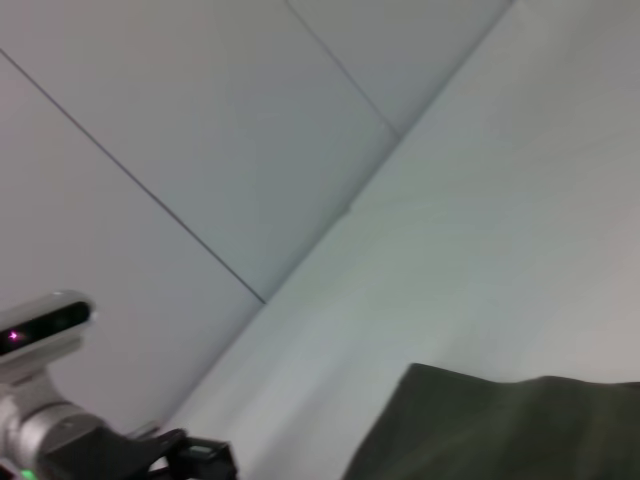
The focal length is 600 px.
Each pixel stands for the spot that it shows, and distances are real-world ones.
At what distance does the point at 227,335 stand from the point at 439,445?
61.7cm

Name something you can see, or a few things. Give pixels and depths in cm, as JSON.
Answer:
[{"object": "shirt", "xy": [520, 431], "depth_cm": 30.4}]

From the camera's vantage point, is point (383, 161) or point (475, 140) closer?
point (475, 140)

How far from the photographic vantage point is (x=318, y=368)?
24.71 inches

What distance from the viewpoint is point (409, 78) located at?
1.09 m

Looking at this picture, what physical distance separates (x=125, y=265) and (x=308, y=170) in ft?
1.06

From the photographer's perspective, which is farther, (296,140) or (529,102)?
(296,140)

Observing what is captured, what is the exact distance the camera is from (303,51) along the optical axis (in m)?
1.00

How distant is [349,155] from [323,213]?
11.2cm

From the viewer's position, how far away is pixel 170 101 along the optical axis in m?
0.91

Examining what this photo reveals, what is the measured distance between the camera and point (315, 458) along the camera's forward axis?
1.645 ft

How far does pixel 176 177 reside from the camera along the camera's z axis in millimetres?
908

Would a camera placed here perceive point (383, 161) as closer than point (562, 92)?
No

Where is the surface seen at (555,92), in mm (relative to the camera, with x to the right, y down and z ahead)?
(266, -175, 709)

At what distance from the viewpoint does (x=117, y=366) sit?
0.86 metres

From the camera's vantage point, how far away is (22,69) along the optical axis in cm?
82.9

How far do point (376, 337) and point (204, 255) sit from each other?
0.42m

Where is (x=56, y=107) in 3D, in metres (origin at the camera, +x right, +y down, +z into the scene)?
(-0.373, -0.188, 0.847)
